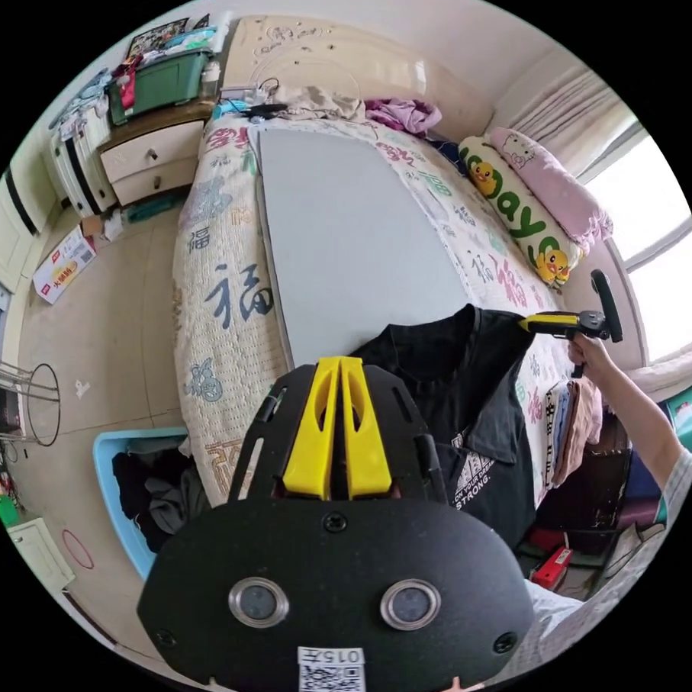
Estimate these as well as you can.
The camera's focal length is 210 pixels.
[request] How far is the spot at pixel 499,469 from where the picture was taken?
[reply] Somewhere near 0.380 m.
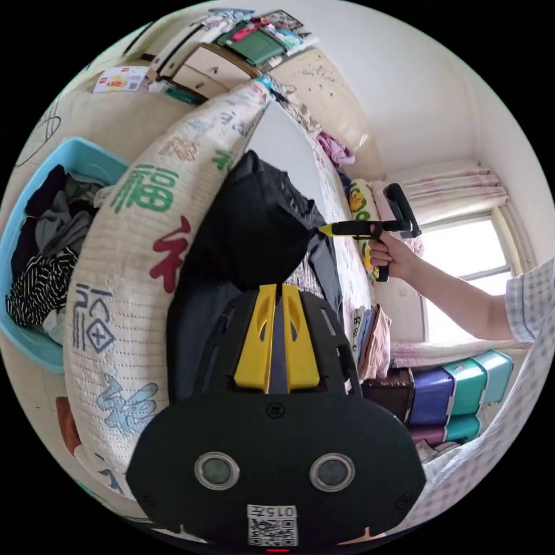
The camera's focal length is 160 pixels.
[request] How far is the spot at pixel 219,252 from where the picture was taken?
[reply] Somewhere near 0.226 m.
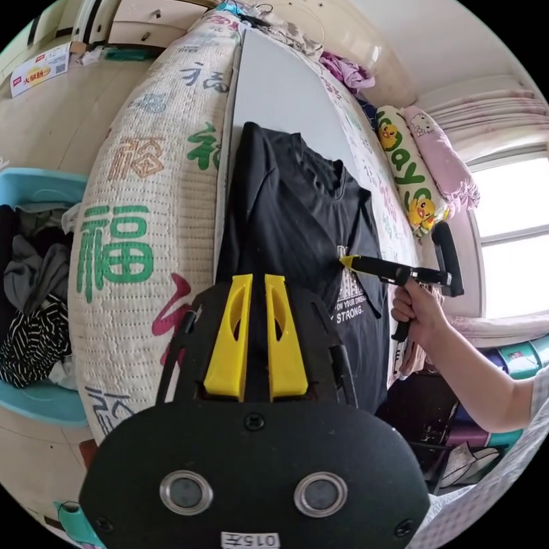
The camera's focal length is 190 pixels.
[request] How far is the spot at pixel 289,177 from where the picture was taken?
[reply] Somewhere near 0.308 m.
